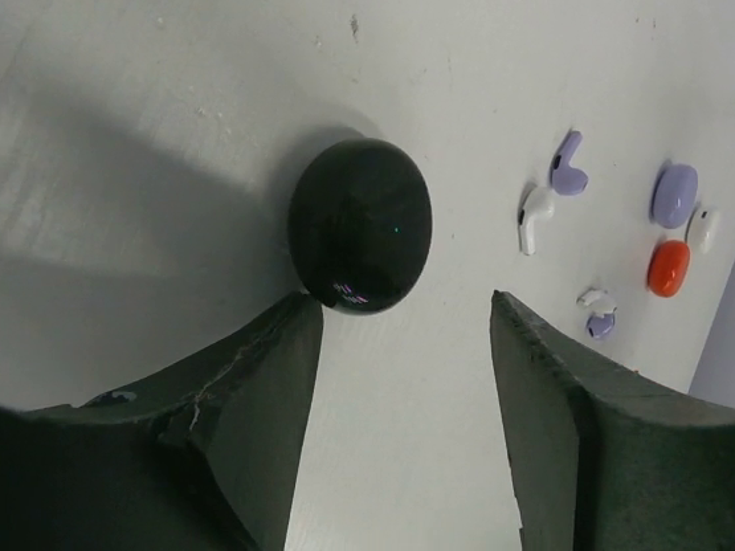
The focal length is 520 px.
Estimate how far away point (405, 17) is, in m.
0.154
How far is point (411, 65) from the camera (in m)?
0.161
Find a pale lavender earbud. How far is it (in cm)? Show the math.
Location: (570, 180)
Edges: (564, 140), (571, 195)
Apparent size = √((571 − 564)² + (195 − 140)²) = 55 px
Actual size ≈ 2.7 cm
Distance from the camera = focal length × actual size ÷ apparent size = 520 × 2.7 ÷ 55 = 25.5 cm
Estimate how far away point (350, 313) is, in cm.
13.8
